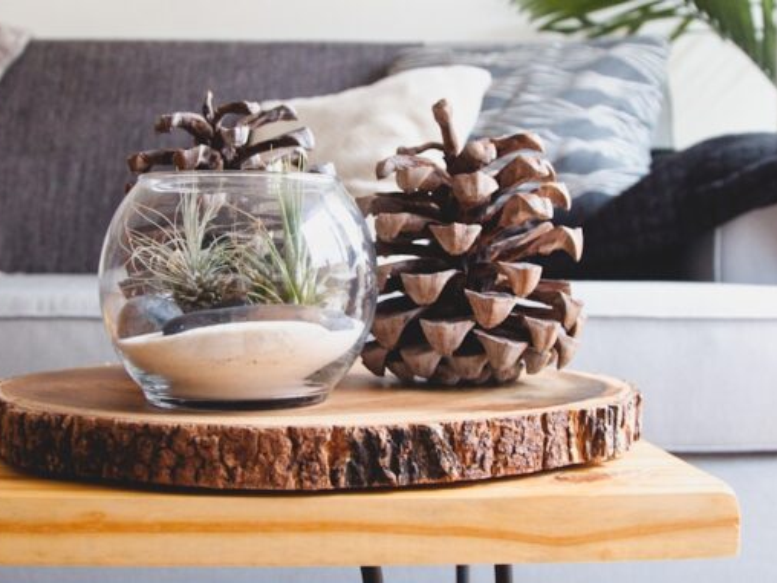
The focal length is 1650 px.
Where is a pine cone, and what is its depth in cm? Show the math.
Pixel: (471, 263)
Edge pixels: (450, 107), (468, 383)
Size in pixels = √((468 − 450)² + (383 − 107)²) = 277 px
Physical size ≈ 18.5 cm
Depth = focal length × physical size / size in pixels = 1650 × 18.5 / 277 = 110.2 cm
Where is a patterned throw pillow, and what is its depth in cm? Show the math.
Pixel: (571, 104)
Edge pixels: (412, 49), (650, 135)
Size in pixels = √((650 − 412)² + (135 − 49)²) = 253 px
Physical size ≈ 29.9 cm
Depth = focal length × physical size / size in pixels = 1650 × 29.9 / 253 = 195.0 cm
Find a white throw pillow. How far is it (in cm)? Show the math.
Pixel: (384, 118)
Edge pixels: (253, 140), (488, 84)
Size in pixels = √((488 − 253)² + (140 − 84)²) = 242 px
Physical size ≈ 27.2 cm
Depth = focal length × physical size / size in pixels = 1650 × 27.2 / 242 = 185.5 cm
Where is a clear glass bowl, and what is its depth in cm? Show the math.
Pixel: (237, 288)
Edge pixels: (100, 285), (375, 288)
Size in pixels = √((375 − 100)² + (288 − 285)²) = 275 px
Physical size ≈ 16.5 cm
Depth = focal length × physical size / size in pixels = 1650 × 16.5 / 275 = 99.0 cm
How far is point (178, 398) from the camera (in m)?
1.007
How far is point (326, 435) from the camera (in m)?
0.952
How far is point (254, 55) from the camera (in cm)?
212.2
